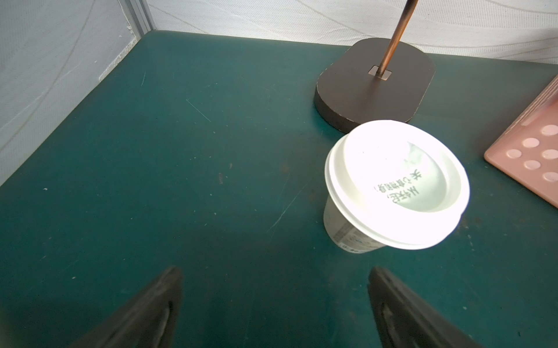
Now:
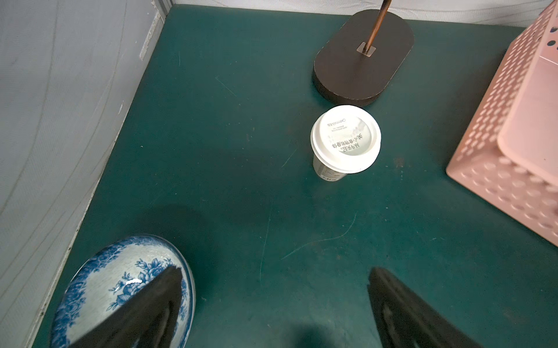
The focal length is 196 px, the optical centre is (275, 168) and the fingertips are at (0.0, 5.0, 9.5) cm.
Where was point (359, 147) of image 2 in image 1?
[420, 194]
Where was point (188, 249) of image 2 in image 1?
out of view
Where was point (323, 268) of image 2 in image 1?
out of view
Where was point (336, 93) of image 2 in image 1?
[349, 118]
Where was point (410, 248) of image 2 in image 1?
out of view
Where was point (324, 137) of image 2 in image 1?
[352, 172]
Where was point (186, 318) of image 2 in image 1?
out of view
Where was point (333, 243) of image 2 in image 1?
out of view
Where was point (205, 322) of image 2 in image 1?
out of view
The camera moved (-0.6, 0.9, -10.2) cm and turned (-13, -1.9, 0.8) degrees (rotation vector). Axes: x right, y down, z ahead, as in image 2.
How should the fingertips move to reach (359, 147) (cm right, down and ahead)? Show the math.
Match in image 1: (420, 194)
Lens distortion: small
Without the rotation = (420, 194) rotated by (13, 1.9, -0.8) degrees = (430, 147)
Disparity in x = 430 - 359 = 71 px
Pixels from centre = 430 - 275 = 155 px
Depth = (focal length * move right - pixels from centre * move ahead) / disparity = (196 * (-0.6) - 155 * (-10.2)) / 71 = (-117.6 - (-1581)) / 71 = 1463.4 / 71 = 20.6 cm
Right of the camera = (x - centre x) * depth / focal length = (359 - 275) * 20.6 / 196 = 8.8 cm
Down from the camera = (y - centre y) * depth / focal length = (147 - 168) * 20.6 / 196 = -2.2 cm
Offset = (right, down, depth) - fingertips = (8.8, -2.2, 20.6) - (0.0, 5.0, 9.5) = (8.8, -7.2, 11.1) cm
Would the fingertips close on that exact spot? no
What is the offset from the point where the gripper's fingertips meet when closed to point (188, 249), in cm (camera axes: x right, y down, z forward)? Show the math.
Match in image 1: out of view, so can't triangulate
Depth by eye: about 23.4 cm
Right of the camera: about -10.5 cm
Down from the camera: about 9.2 cm
Offset = (right, down, depth) - fingertips = (-10.5, 9.2, 23.4) - (0.0, 5.0, 9.5) = (-10.5, 4.2, 13.9) cm
Would the fingertips close on that exact spot? no
